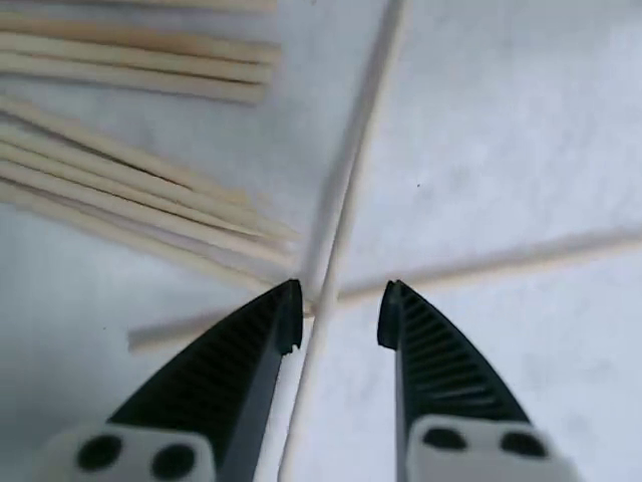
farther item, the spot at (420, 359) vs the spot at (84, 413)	the spot at (84, 413)
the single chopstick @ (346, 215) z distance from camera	0.156 meters
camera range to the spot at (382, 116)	0.150 meters
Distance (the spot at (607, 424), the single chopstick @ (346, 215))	0.132 meters
